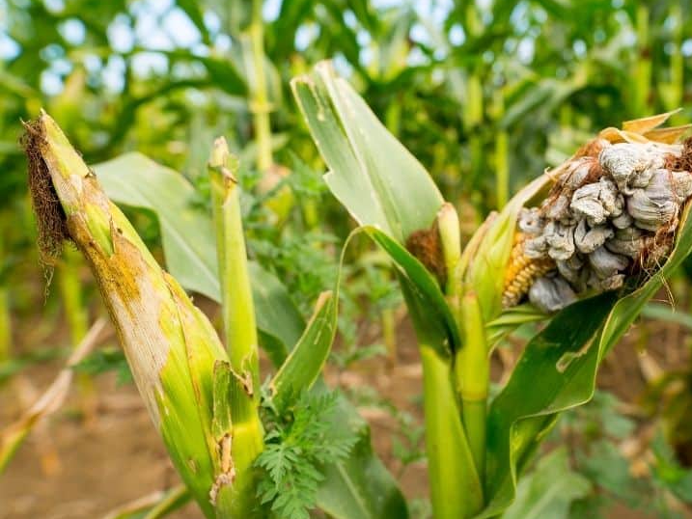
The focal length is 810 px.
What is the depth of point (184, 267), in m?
0.499
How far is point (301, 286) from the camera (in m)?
0.505
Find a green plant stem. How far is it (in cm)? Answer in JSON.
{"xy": [233, 265], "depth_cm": 38.9}
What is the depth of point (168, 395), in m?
0.365
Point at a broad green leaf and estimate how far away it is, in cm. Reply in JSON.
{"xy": [376, 189], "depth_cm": 45.3}
